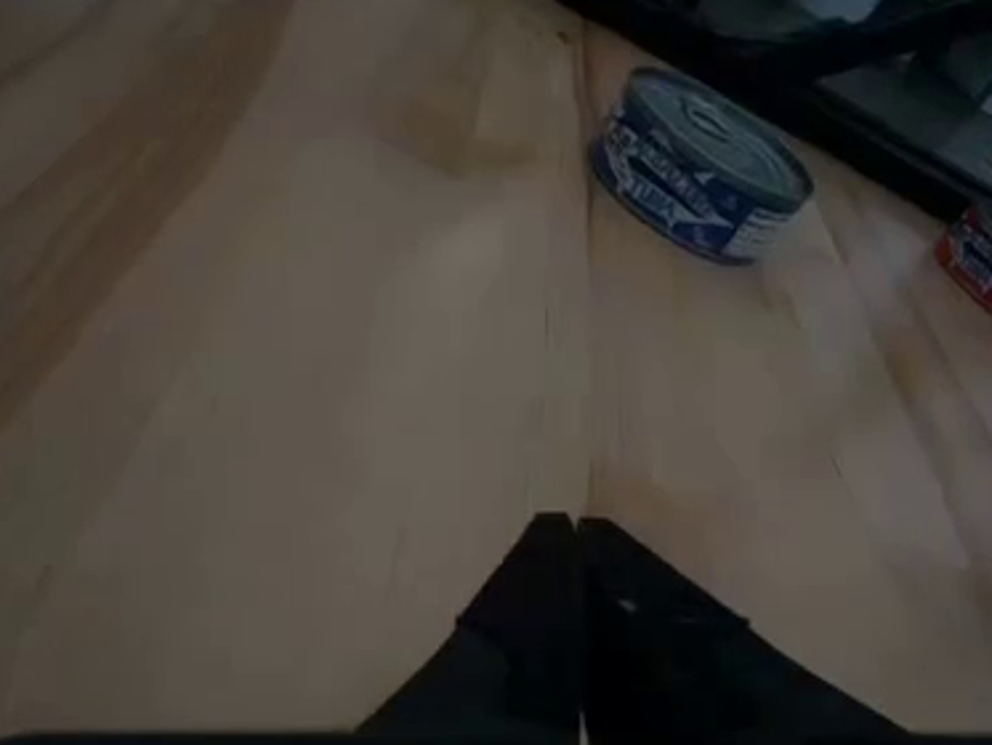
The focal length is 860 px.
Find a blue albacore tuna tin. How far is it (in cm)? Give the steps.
Location: (700, 168)
Opposite edges: (613, 112), (781, 224)
Span in pixels = sqrt((781 - 613)^2 + (224 - 112)^2) = 202 px
Physical span: about 7.6 cm
Depth = focal length * physical span / span in pixels = 860 * 7.6 / 202 = 32.4 cm
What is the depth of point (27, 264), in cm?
16.7
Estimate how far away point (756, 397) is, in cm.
26.9
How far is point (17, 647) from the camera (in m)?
0.12
